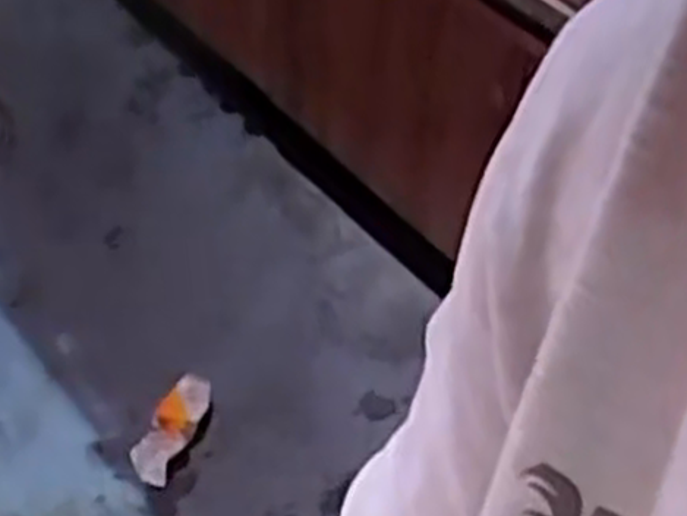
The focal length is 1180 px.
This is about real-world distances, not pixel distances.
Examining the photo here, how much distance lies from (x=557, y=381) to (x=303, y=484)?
1.494 metres

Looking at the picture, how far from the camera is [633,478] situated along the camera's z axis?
9.87 inches

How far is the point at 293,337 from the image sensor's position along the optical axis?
2.012m

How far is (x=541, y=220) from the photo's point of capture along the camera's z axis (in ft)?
0.872

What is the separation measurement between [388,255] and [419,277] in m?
0.096

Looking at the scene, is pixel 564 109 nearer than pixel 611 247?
No

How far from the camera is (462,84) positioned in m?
1.628

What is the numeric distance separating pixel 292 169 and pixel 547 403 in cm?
247.0

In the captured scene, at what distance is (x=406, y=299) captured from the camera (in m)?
2.051

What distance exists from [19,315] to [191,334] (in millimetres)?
398

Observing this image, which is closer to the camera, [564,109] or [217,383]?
[564,109]

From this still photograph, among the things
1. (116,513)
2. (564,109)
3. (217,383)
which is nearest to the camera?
(564,109)

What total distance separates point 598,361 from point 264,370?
5.656 feet

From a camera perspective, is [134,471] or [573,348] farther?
[134,471]

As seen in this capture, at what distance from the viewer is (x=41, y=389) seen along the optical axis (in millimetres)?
1933

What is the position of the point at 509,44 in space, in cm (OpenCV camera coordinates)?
(23.2, -29.9, 164.1)

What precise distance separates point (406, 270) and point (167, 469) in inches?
23.13

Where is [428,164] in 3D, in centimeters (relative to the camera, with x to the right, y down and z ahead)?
(12.2, -13.3, 168.3)

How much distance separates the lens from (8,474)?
1.727 meters

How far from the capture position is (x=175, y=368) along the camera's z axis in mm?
1972

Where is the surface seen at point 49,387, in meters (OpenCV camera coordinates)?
(-0.481, 0.212, 1.931)

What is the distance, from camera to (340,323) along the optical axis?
203.4 cm

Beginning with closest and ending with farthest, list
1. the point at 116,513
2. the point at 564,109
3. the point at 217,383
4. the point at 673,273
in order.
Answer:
the point at 673,273 → the point at 564,109 → the point at 116,513 → the point at 217,383
